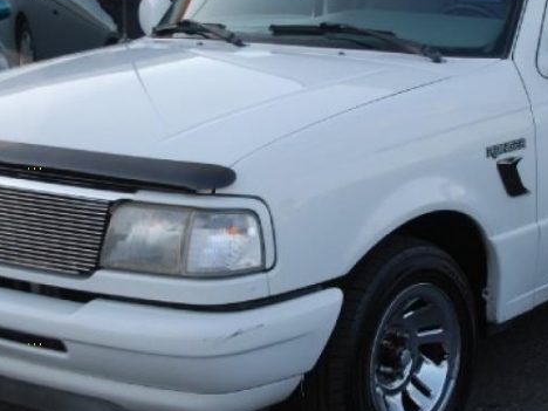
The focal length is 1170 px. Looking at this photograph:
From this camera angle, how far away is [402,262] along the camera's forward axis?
3523 mm

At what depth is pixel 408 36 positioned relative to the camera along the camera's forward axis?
4.18 meters

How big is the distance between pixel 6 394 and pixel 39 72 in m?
1.30

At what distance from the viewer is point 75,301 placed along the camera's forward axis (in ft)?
10.7

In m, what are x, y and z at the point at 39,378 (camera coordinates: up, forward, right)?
(-0.48, 3.32, -0.65)

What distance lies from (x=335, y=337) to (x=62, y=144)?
0.95m

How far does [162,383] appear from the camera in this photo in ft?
10.3

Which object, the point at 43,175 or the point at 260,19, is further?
the point at 260,19

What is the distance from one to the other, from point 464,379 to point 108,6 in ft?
21.2

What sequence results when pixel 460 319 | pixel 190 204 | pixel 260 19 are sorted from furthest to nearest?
pixel 260 19 → pixel 460 319 → pixel 190 204

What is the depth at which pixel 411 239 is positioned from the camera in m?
3.63

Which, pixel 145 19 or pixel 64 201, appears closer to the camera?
pixel 64 201

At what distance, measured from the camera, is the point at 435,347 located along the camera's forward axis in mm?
3849

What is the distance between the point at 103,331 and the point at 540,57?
1.88 m

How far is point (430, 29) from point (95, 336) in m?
1.77

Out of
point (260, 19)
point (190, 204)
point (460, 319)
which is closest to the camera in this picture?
point (190, 204)

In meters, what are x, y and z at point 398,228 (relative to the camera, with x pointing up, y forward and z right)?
(-0.07, 3.65, 0.39)

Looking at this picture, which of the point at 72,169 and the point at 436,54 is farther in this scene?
the point at 436,54

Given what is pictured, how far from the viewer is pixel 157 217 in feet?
10.3

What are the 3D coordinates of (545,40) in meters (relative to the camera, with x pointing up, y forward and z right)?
(0.59, 4.11, 0.97)

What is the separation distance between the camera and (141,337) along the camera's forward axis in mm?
3075

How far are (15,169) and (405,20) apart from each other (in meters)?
1.62

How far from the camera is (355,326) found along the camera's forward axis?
3.39 m
